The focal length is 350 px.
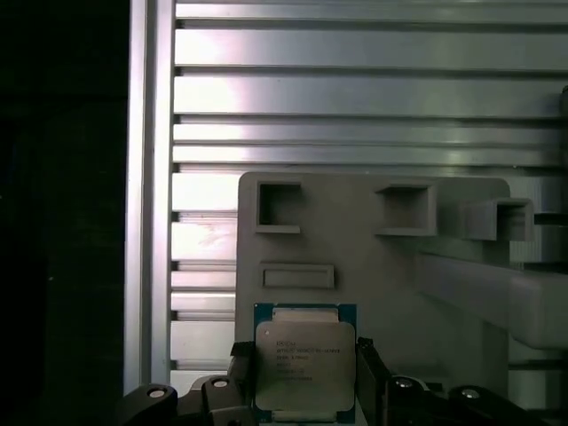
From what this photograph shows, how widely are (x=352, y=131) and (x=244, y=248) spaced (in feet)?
0.42

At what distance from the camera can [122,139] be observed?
3.659 ft

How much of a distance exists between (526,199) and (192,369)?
280 millimetres

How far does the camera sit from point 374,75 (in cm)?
28.9

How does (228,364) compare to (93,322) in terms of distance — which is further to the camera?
(93,322)

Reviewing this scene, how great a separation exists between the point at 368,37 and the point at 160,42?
0.566 ft

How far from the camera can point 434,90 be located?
289 millimetres

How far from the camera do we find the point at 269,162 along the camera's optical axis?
0.29 metres

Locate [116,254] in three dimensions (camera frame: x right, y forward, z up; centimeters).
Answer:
(-52.2, 110.5, -11.9)

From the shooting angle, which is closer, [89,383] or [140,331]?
[140,331]

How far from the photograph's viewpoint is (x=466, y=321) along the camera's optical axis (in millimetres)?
279

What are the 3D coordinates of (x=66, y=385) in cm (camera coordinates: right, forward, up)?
(-68.5, 110.3, -53.6)

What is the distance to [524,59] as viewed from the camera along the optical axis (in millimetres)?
289

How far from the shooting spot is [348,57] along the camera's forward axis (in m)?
0.29

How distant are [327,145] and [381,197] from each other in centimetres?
6.0

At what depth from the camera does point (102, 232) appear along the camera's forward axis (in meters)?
1.11

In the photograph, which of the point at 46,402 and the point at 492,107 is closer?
the point at 492,107
